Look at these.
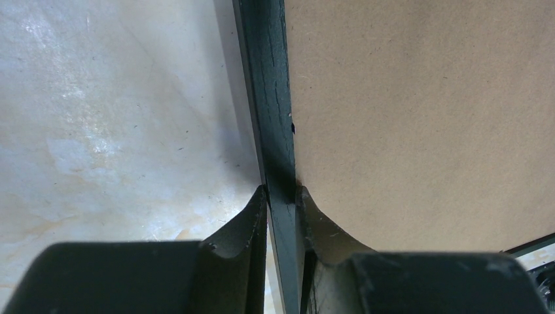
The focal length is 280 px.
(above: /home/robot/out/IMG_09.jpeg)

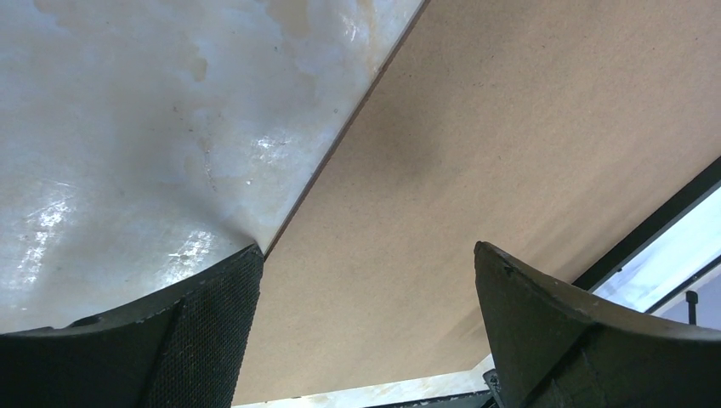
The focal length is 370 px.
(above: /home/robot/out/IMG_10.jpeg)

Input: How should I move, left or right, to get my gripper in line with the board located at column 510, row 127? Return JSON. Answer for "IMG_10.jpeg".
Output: {"result": "right"}
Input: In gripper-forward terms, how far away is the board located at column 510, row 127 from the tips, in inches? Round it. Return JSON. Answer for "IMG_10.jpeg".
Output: {"result_in": 2}
